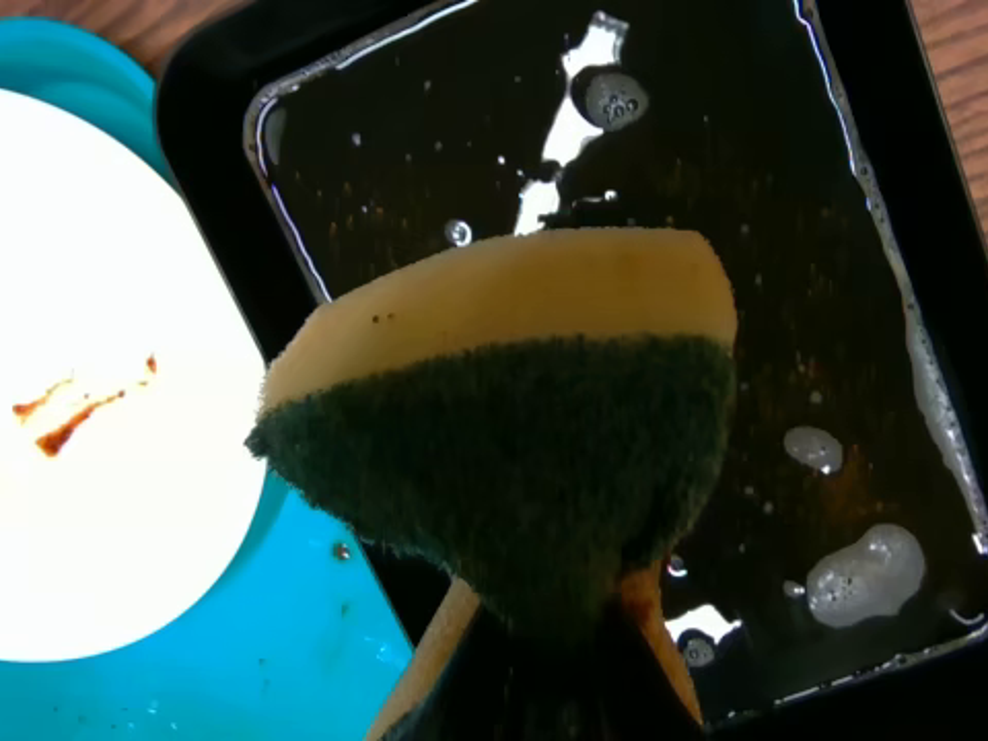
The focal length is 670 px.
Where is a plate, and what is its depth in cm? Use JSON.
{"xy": [77, 490], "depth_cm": 23.4}
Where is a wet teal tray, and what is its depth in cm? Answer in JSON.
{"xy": [274, 665], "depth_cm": 24.8}
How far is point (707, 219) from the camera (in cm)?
20.7
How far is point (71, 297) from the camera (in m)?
0.222
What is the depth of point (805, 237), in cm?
20.6
